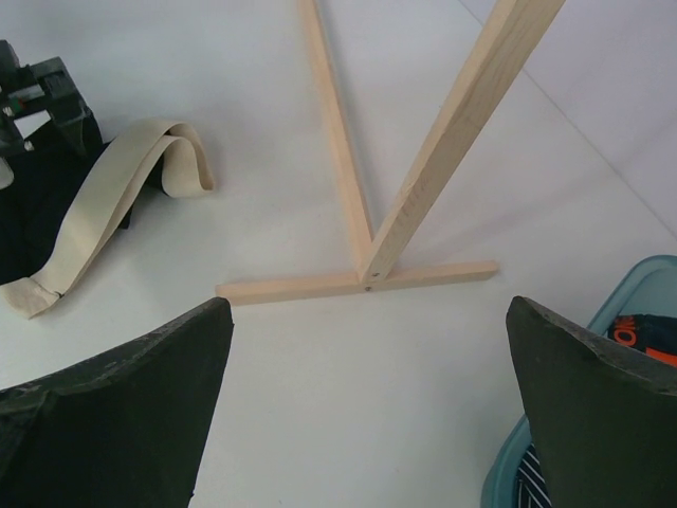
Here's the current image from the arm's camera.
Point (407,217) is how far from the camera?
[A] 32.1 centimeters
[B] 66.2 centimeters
A
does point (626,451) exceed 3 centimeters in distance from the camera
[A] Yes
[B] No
A
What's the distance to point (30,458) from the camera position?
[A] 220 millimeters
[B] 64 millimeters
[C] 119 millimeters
B
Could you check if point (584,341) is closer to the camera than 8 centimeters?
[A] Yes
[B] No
B
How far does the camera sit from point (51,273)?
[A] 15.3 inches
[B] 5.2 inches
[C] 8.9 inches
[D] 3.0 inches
A
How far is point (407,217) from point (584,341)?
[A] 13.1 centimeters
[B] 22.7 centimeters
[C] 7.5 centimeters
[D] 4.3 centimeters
B
